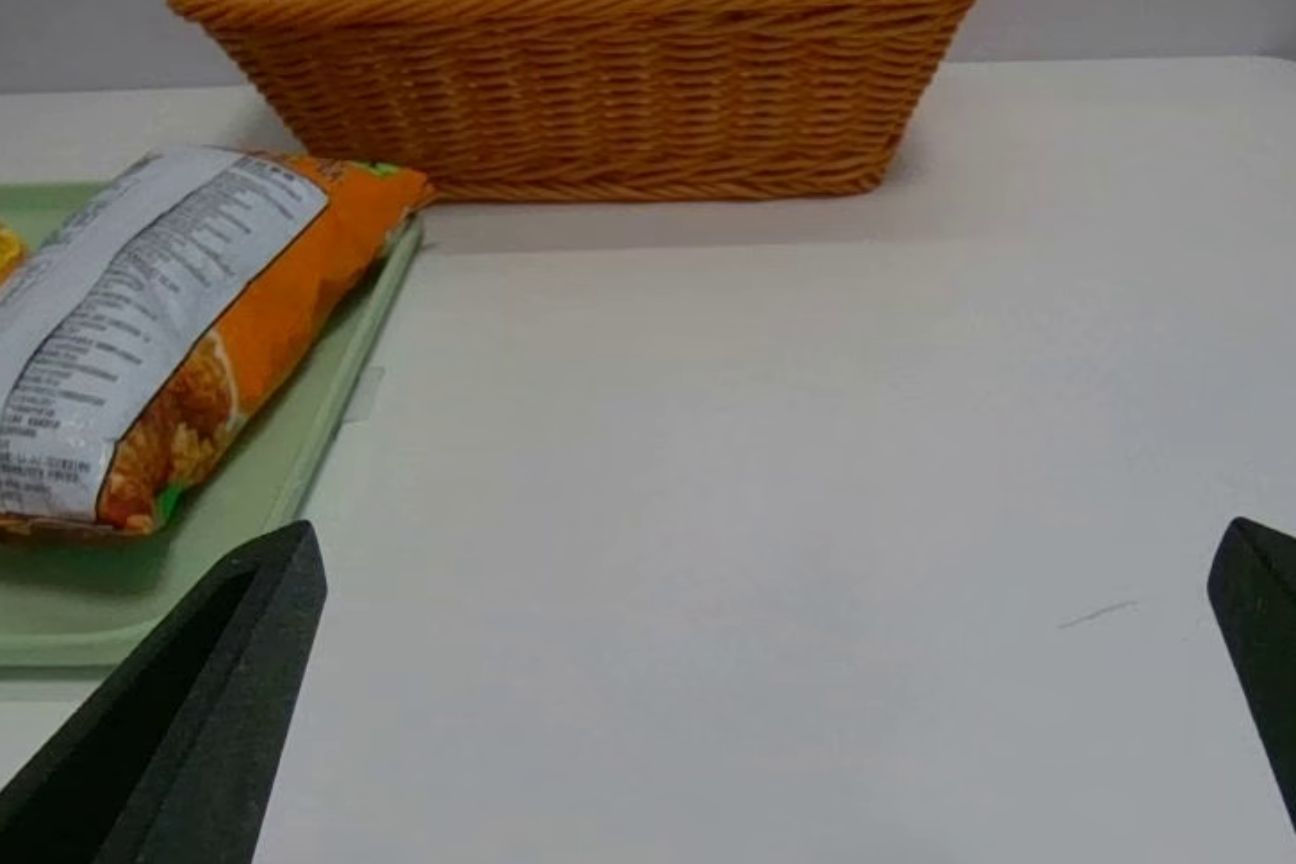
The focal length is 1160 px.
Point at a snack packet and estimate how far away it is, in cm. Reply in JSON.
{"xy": [88, 392], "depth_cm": 27.5}
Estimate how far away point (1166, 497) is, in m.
0.301
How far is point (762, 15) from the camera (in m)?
0.384
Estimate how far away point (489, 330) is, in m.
0.381
